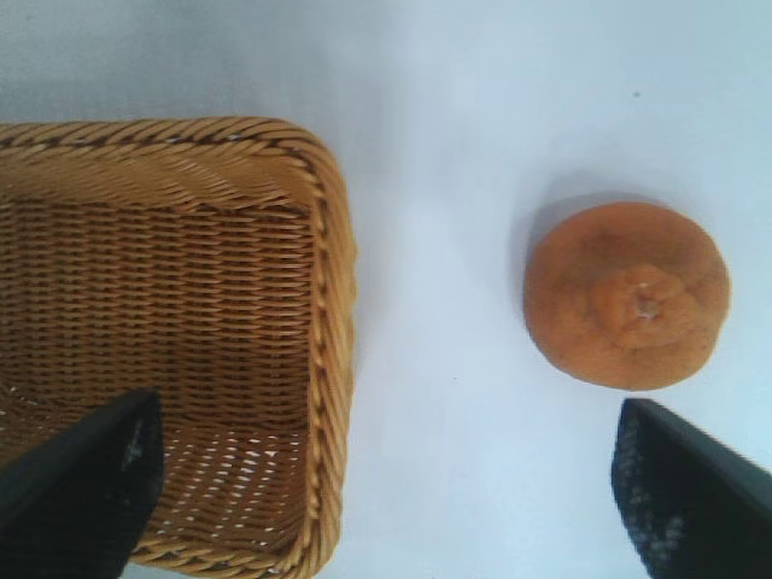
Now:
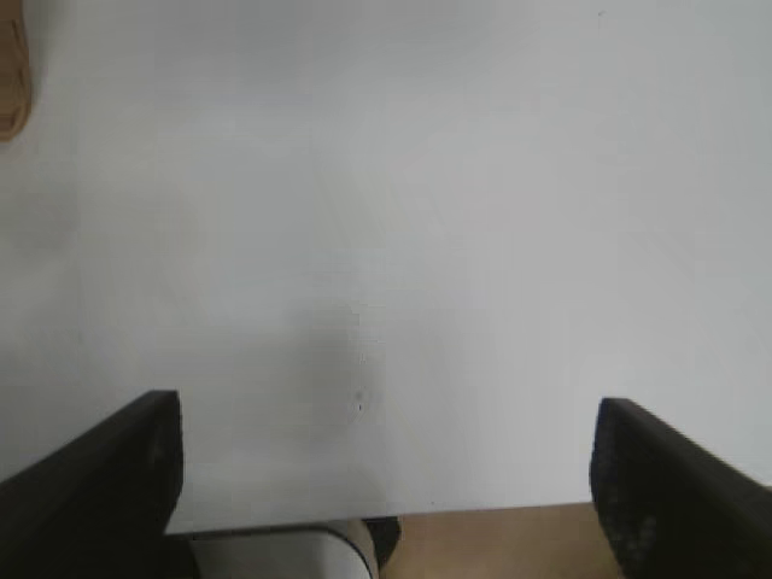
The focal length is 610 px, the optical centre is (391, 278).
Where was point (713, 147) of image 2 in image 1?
out of view
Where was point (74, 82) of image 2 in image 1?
[385, 431]
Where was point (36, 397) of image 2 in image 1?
out of view
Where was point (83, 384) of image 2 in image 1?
out of view
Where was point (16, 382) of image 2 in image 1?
out of view
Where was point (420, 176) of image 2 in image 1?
out of view
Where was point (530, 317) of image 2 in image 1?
out of view
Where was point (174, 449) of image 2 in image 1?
on the gripper
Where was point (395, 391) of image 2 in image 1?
out of view
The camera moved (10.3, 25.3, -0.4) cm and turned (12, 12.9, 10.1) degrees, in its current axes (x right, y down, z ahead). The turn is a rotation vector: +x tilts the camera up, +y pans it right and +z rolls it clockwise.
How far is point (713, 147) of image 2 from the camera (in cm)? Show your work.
In image 1: out of view, so can't triangulate
Depth ≈ 31.2 cm
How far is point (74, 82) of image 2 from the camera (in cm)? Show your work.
In image 1: (385, 431)
Lens distortion: small
Without the rotation = (385, 431) rotated by (-12, -12.9, -10.1) degrees = (281, 593)
Shift in y = 593 - 82 = 511 px
Pixels from centre = 593 - 278 = 315 px
Depth = (focal length × move down - pixels from centre × move ahead) / shift = (610 × 25.3 - 315 × (-0.4)) / 511 = (15433 - (-126)) / 511 = 15559 / 511 = 30.4 cm
